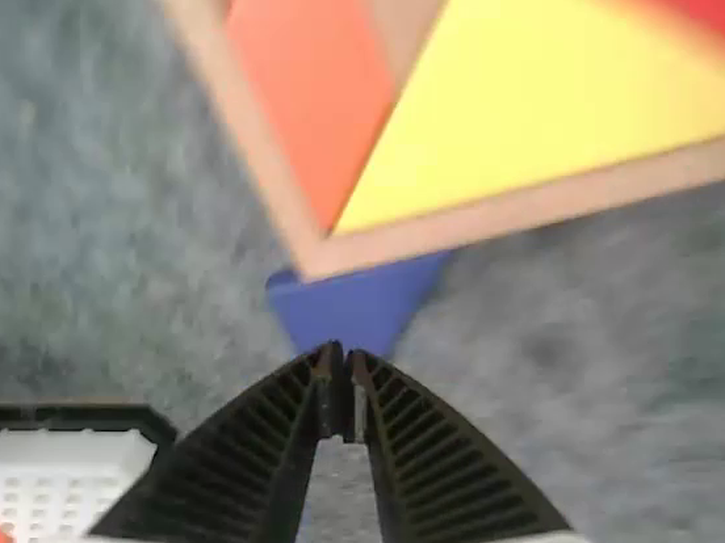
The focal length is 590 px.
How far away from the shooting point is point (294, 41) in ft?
0.37

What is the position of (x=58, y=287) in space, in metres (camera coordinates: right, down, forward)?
(-0.083, 0.004, 0.164)

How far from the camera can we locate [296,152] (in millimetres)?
125

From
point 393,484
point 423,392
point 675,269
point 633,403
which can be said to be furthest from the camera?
point 633,403

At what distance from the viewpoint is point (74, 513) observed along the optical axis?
0.18 m

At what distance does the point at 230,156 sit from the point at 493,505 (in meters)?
0.09

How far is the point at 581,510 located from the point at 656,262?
91 millimetres

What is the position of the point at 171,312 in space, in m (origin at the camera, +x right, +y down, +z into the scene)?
(-0.052, 0.011, 0.165)

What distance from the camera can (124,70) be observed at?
0.13 m

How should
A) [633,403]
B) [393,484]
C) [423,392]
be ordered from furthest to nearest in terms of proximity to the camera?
[633,403] > [423,392] > [393,484]

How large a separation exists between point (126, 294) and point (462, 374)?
3.72 inches

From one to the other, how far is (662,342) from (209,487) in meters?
0.12

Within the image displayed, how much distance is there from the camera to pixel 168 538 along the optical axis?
3.09 inches

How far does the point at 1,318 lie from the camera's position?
0.566 feet

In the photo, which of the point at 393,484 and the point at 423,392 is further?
the point at 423,392

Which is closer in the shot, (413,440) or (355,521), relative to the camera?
(413,440)

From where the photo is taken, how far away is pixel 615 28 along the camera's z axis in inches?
4.19

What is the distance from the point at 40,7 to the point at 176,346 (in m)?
0.09

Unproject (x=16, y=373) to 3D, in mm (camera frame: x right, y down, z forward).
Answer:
(-105, 31, 184)

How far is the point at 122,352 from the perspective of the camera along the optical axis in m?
0.17

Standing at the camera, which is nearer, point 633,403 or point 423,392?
point 423,392

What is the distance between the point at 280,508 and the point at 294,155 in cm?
6.9

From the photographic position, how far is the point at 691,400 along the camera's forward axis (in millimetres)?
161
